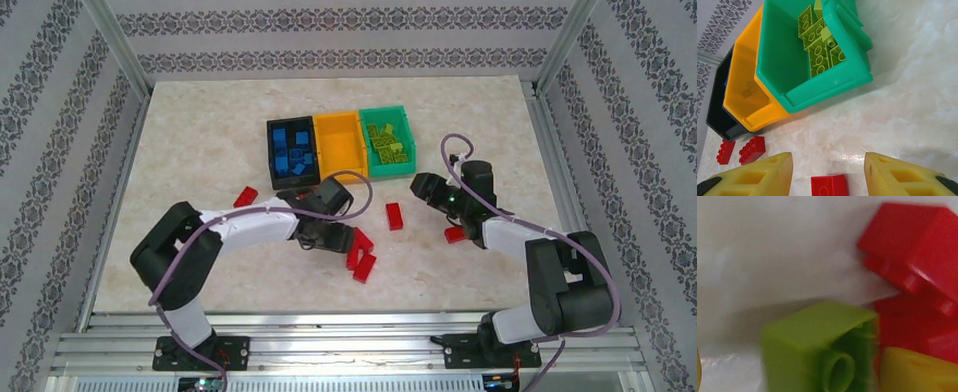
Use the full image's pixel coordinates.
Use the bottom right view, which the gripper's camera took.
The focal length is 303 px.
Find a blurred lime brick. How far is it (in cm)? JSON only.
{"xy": [815, 372], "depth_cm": 8.3}
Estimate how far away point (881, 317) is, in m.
0.105
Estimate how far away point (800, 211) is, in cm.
10.3
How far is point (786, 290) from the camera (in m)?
0.107
